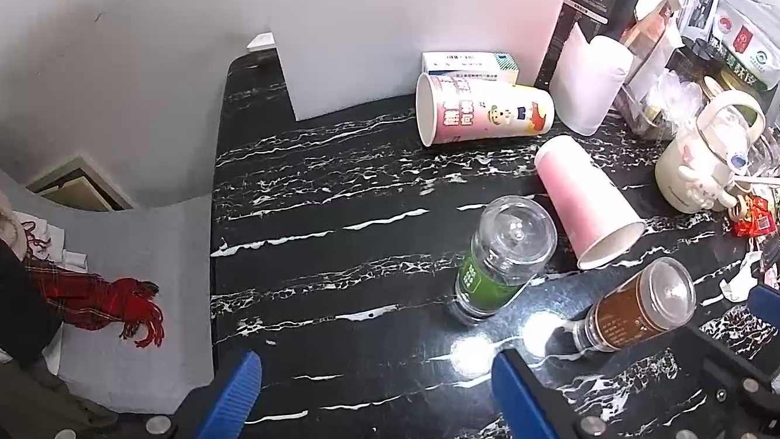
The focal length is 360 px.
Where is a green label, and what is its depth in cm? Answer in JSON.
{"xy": [486, 294], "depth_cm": 27.8}
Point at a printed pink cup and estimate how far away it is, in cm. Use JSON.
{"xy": [599, 220], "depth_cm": 29.5}
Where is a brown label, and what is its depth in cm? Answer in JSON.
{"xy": [622, 323], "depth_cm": 25.7}
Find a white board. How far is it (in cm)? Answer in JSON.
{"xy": [355, 3], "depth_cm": 32.7}
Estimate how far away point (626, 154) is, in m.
0.420
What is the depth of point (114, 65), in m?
0.471
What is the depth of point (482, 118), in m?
0.375
